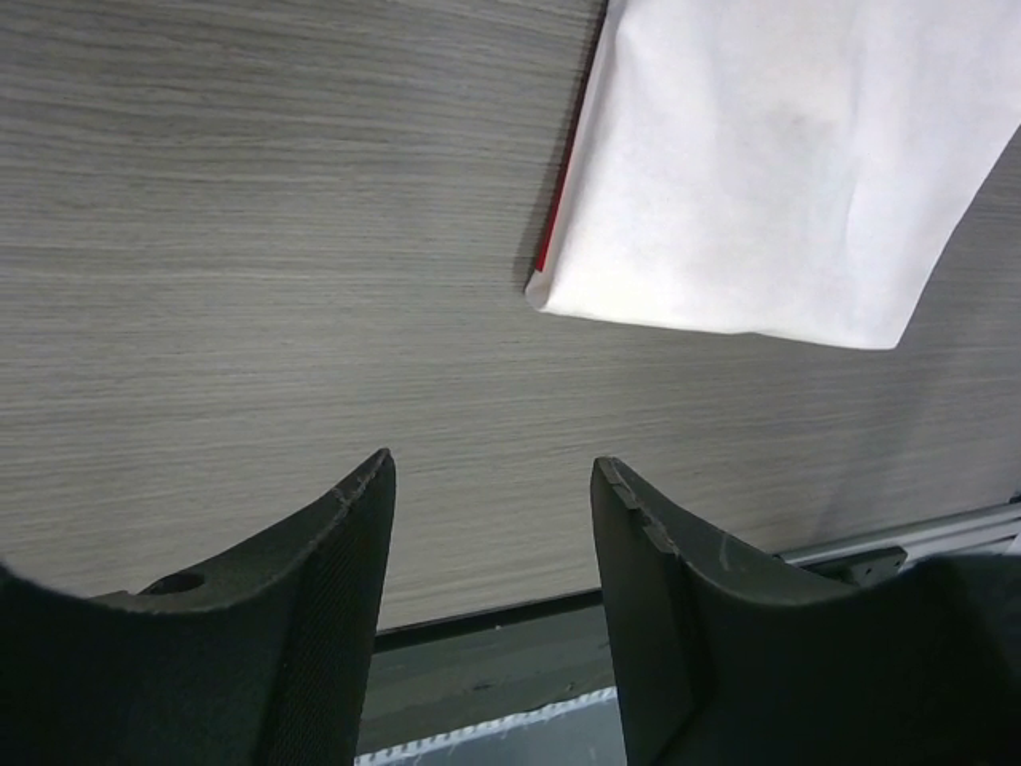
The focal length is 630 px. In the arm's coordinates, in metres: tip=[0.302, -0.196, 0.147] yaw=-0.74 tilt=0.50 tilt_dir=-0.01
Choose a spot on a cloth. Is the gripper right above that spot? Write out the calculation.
Cloth: at (782, 158)
Going straight down, the gripper lands at: (376, 271)
Gap right in the picture ≈ 0.189 m
Gap up in the picture ≈ 0.033 m
Picture right, in the arm's axes = (cos(yaw), sin(yaw)) = (cos(-0.74), sin(-0.74)) = (0.738, -0.674)
Picture up, in the arm's axes = (-sin(yaw), cos(yaw)) = (0.674, 0.738)
Move = gap right × picture right + gap up × picture up = 0.189 × (0.738, -0.674) + 0.033 × (0.674, 0.738) = (0.162, -0.103) m
Target = tip + move = (0.302, -0.196) + (0.162, -0.103) = (0.464, -0.299) m
Distance to move = √(0.162² + (-0.103)²) = 0.192 m
Lined up (within 0.02 m)? 0.192 ≥ 0.02, so no
